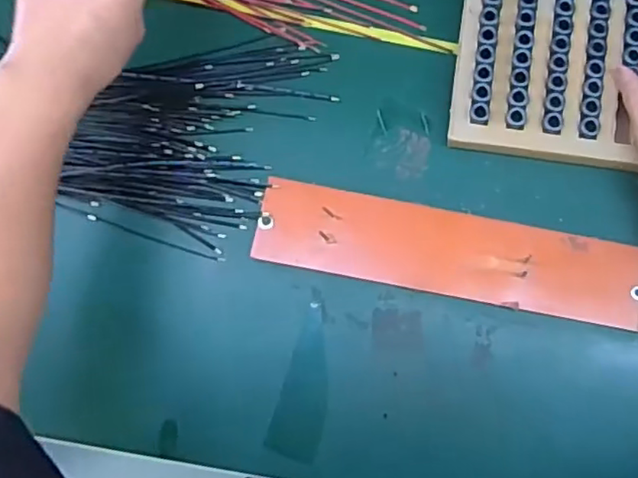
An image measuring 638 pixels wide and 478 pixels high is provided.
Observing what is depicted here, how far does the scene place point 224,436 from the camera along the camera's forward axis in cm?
51.1

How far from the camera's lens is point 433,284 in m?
0.496

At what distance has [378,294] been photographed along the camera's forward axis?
507 mm

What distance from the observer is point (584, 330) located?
0.462 metres

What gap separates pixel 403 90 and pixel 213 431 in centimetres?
33.4

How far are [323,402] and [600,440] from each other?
23.2 cm

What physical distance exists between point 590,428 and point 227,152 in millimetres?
390

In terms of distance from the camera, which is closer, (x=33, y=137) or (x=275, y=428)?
(x=33, y=137)

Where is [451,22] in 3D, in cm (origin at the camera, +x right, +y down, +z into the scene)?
(12.1, -19.7, 52.8)

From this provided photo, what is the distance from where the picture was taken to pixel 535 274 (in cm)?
47.2

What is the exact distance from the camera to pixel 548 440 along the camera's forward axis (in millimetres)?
454

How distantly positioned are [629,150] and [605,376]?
0.635ft

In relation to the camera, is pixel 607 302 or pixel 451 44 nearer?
pixel 607 302

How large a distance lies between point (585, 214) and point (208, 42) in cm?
36.9

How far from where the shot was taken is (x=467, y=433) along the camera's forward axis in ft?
1.543

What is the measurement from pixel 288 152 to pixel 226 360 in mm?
186

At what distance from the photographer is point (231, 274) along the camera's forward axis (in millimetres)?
537

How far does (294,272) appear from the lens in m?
0.523

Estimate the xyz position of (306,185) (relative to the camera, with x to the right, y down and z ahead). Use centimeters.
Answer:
(-0.7, -4.7, 53.2)

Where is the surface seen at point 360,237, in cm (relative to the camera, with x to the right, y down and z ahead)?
(3.7, -0.1, 51.6)

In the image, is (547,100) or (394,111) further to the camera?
(394,111)
